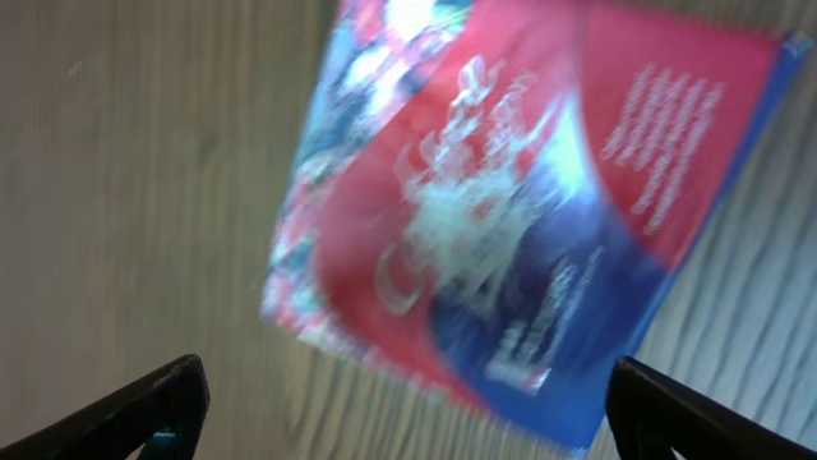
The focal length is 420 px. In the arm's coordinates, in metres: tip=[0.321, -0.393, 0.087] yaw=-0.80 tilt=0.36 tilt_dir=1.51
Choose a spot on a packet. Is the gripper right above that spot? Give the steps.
Packet: at (531, 132)
Going straight down, the gripper lands at: (435, 315)
Error right in the image ≈ 0.027 m
Error up in the image ≈ 0.058 m
Image right, in the arm's axes = (cos(yaw), sin(yaw)) = (cos(-0.80), sin(-0.80)) = (0.697, -0.717)
Image up, in the arm's axes = (-sin(yaw), cos(yaw)) = (0.717, 0.697)
Move = error right × image right + error up × image up = 0.027 × (0.697, -0.717) + 0.058 × (0.717, 0.697) = (0.060, 0.021) m
Goal = tip + move = (0.321, -0.393) + (0.060, 0.021) = (0.381, -0.372) m
Distance to move = √(0.060² + 0.021²) = 0.064 m
Lined up (within 0.02 m)? 0.064 ≥ 0.02, so no
